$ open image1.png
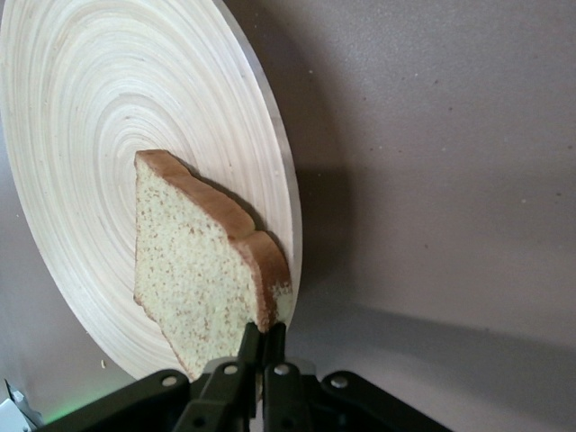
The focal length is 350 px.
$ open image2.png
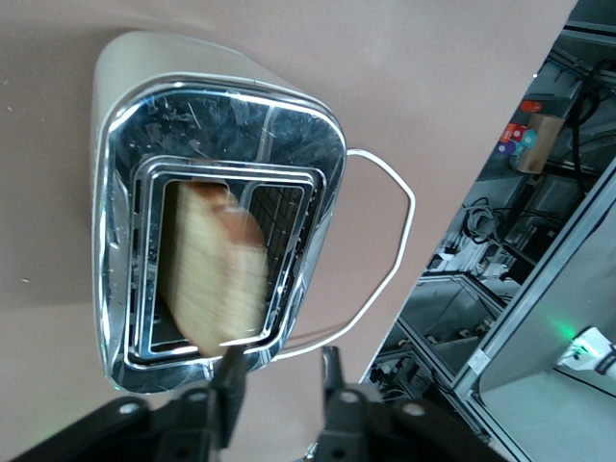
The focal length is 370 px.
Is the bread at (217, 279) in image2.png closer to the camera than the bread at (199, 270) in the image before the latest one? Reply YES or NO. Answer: NO.
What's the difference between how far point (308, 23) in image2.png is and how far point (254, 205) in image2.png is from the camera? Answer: 69 mm.
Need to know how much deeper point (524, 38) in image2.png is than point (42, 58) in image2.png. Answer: 221 mm.
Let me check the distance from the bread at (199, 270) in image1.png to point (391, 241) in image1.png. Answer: 93 mm.
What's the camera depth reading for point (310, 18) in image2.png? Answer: 370 mm.
